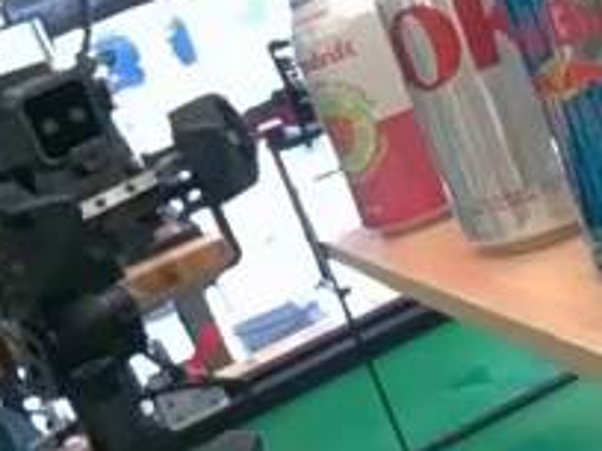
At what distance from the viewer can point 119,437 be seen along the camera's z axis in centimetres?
76.1

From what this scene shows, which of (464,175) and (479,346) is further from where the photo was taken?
(479,346)

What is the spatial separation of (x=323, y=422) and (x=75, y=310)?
0.198m

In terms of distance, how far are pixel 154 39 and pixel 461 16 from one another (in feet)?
9.666

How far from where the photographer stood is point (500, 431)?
581 millimetres

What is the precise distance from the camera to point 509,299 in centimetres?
31.9

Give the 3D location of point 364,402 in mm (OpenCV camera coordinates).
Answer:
(49, 136, 727)

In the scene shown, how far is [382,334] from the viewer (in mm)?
842

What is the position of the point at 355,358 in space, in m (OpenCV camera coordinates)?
(0.048, 0.116, 0.826)

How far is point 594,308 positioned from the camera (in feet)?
0.910

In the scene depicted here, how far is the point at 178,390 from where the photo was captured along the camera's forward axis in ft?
2.621

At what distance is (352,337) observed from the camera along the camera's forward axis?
2.794 ft

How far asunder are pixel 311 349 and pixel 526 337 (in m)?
0.576

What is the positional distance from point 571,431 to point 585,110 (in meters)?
0.322

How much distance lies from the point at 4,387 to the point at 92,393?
4.15 inches

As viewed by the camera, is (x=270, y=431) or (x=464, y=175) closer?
(x=464, y=175)

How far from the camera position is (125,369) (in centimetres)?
74.9

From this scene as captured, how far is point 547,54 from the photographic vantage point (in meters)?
0.273

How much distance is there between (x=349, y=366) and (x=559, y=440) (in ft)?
1.004

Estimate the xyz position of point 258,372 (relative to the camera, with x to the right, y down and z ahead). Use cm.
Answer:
(-3.7, 13.2, 85.6)
